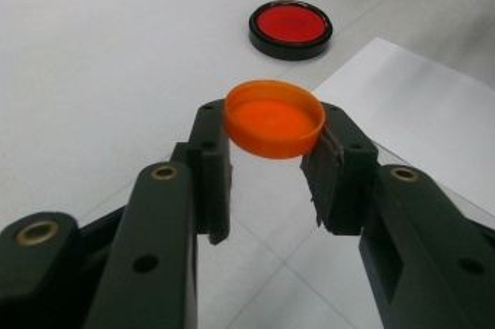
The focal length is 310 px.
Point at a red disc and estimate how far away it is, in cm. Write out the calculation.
Position in the image: (289, 23)
Edges: (258, 23), (324, 23)
Span in pixels = 324 - 258 = 66 px
Actual span ≈ 5.5 cm
Distance from the camera = focal length * actual span / span in pixels = 310 * 5.5 / 66 = 25.8 cm
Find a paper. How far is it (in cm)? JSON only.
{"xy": [462, 132], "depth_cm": 20.9}
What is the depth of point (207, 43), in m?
0.257
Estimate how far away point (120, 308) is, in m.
0.042
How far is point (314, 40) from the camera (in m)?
0.243
